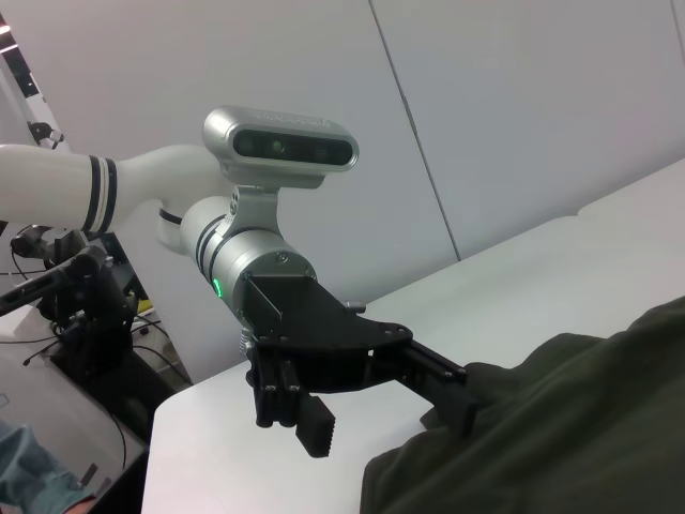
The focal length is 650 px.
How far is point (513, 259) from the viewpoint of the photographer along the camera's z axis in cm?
82.3

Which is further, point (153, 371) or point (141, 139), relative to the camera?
point (153, 371)

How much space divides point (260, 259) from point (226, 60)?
433 millimetres

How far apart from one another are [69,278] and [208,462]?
1.145m

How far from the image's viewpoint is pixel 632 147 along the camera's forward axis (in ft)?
3.003

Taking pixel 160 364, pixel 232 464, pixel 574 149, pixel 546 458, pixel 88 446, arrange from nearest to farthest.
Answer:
pixel 546 458 → pixel 232 464 → pixel 574 149 → pixel 88 446 → pixel 160 364

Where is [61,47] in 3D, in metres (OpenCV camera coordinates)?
(-0.323, -0.237, 0.736)

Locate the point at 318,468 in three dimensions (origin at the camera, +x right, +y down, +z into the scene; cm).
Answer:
(-2.6, 18.1, 56.3)

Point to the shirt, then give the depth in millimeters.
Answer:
(557, 428), 463 millimeters

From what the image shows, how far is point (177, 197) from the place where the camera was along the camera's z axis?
1.770 feet

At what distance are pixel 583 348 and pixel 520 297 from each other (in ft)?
0.564

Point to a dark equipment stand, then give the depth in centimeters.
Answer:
(75, 312), 170.4 centimeters

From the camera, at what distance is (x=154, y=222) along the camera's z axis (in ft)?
2.683

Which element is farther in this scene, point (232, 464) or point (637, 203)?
point (637, 203)

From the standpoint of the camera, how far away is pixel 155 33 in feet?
2.468

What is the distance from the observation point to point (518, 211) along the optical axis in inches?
36.02

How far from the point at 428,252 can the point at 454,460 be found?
46.5cm

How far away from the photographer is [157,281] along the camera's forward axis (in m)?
0.842

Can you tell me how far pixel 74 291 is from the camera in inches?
65.48
